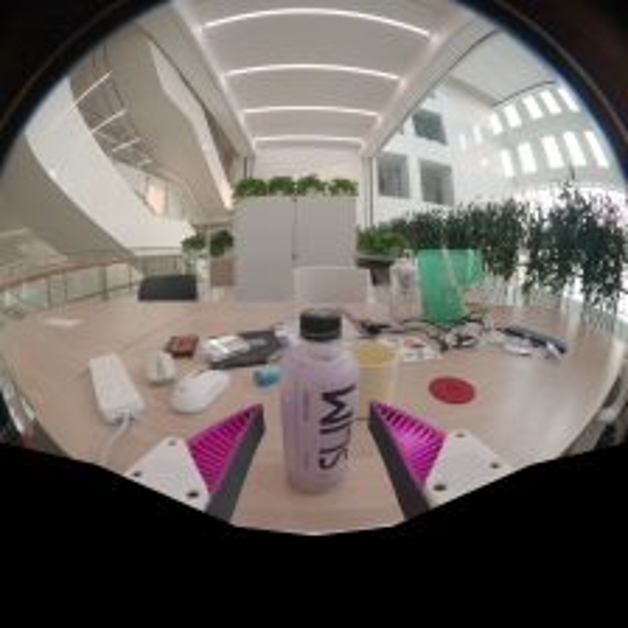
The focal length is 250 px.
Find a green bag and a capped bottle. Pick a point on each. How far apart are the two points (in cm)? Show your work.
Green bag: pixel (449, 281), depth ≈ 75.9 cm
Capped bottle: pixel (326, 407), depth ≈ 16.5 cm
Gap across the image ≈ 49.3 cm
Depth gap = 75.9 - 16.5 = 59.4 cm
Total distance = √(gap across the image² + depth gap²) = √(49.3² + 59.4²) = 77.2 cm
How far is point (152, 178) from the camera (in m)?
3.45
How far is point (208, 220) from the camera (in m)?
6.49
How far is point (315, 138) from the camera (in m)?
6.38
